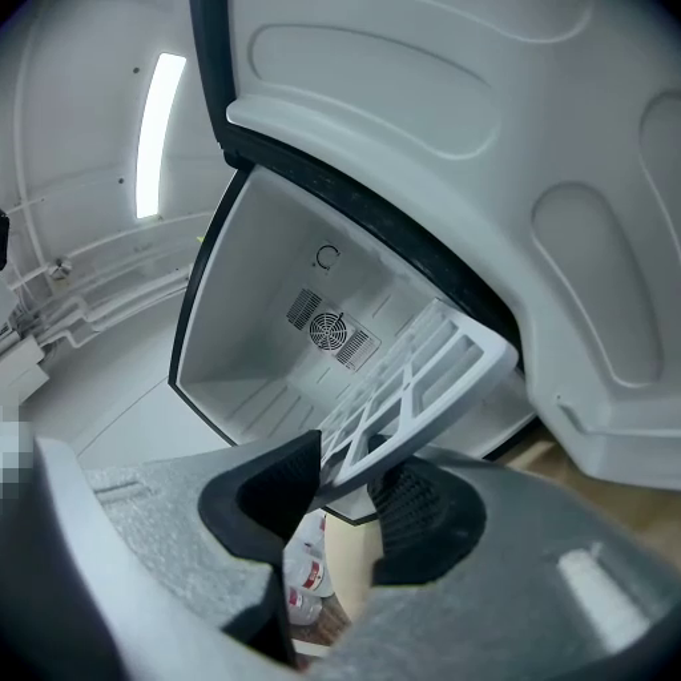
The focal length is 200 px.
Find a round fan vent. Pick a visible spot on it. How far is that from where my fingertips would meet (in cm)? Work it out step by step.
Where the fingertips would meet: pixel (336, 429), depth ≈ 10.7 cm
Round fan vent: pixel (326, 329), depth ≈ 41.5 cm
Ahead = object depth − fingertip depth = 41.5 − 10.7 = 30.8 cm
Right of the fingertips ≈ -4.1 cm
Down from the fingertips ≈ -6.7 cm
Total distance = √(ahead² + right² + down²) = √(30.8² + (-4.1)² + (-6.7)²) = 31.8 cm
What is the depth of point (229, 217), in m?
0.199
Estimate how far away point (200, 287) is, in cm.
22.3
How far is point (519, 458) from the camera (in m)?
0.193
